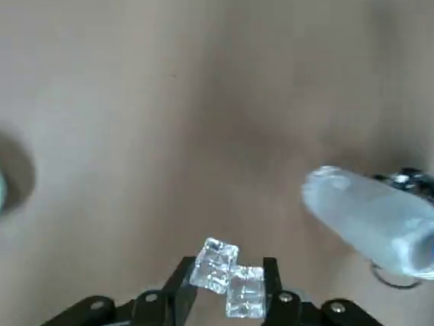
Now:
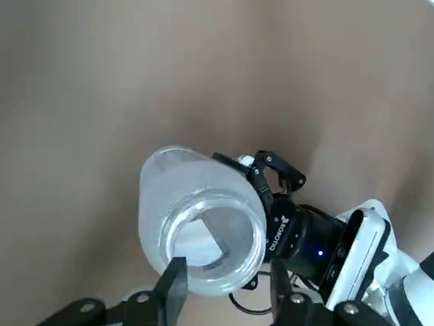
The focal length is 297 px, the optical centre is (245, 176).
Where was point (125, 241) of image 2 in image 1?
[292, 240]
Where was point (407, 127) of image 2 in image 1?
out of view
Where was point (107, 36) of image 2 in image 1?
[277, 92]
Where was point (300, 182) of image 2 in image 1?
out of view
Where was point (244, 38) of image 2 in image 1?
[373, 74]
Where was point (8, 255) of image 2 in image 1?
hidden
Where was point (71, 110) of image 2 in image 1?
[255, 150]
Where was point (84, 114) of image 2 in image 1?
[263, 151]
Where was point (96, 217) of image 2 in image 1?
[273, 224]
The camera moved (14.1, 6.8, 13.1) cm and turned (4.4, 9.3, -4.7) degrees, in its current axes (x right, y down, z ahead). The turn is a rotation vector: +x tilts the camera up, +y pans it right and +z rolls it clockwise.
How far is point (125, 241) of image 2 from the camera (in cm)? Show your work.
Match in image 1: (292, 240)
Lens distortion: small
Without the rotation = (292, 240) rotated by (-4.4, -9.3, 4.7) degrees = (238, 265)
Parallax in x = 238 - 125 = 113 px
Pixels from centre = 238 - 245 = -7 px
Depth = (focal length · move right - pixels from centre · move ahead) / parallax = (297 · 14.1 - (-7) · 13.1) / 113 = (4187.7 - (-91.7)) / 113 = 4279.4 / 113 = 37.9 cm
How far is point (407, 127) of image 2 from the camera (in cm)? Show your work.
Match in image 1: out of view, so can't triangulate
Depth ≈ 50.5 cm
